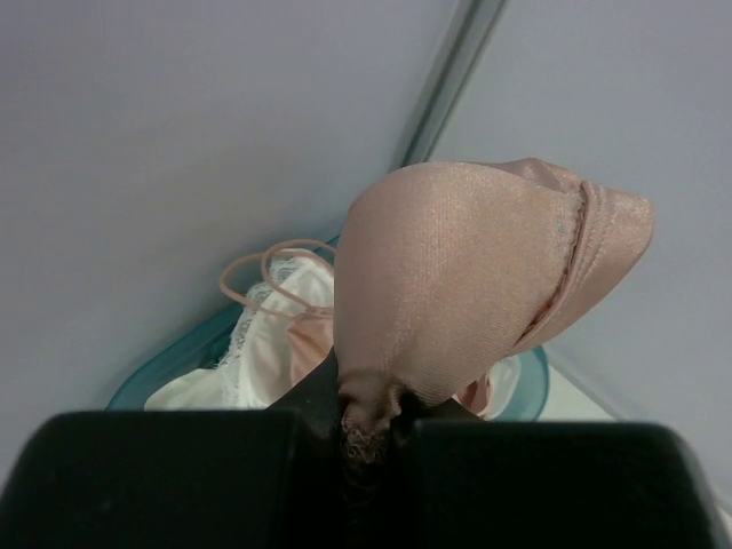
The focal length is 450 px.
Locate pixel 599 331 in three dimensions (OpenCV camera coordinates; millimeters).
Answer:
(239, 57, 468)

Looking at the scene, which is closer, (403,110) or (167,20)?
(167,20)

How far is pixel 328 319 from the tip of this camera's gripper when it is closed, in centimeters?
19.3

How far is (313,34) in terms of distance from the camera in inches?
9.51

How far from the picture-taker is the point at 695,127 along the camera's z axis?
314mm

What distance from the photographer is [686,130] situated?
0.32 meters

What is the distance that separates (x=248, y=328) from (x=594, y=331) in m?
0.36

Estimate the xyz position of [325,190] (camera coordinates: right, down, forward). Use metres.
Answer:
(-0.041, -0.076, 0.396)

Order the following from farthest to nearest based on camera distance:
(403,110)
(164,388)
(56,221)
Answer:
(403,110)
(164,388)
(56,221)

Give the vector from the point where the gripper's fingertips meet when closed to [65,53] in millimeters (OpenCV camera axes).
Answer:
(-102, -94, 1)

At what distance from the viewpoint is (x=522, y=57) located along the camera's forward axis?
36.3 cm

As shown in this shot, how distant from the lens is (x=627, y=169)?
1.182 ft

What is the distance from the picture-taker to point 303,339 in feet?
1.08

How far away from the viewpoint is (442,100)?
0.43m

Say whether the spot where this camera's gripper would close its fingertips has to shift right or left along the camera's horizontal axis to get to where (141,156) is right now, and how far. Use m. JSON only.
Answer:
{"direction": "left", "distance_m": 0.106}

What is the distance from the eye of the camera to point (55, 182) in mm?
181

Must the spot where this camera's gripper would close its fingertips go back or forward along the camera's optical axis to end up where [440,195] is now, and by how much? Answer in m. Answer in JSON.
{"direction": "back", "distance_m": 0.036}

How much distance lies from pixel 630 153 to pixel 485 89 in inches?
5.28

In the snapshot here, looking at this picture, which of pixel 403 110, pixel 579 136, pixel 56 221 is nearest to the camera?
pixel 56 221

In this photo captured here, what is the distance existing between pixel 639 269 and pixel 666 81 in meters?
0.16

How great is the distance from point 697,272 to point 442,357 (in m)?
0.38

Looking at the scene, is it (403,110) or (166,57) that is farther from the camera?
(403,110)

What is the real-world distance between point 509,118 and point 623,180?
110 mm

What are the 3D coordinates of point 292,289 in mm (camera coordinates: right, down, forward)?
(-62, 10, 348)

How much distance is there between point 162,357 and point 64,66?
0.24 meters

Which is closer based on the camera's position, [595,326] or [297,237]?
[297,237]

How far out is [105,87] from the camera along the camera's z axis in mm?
170
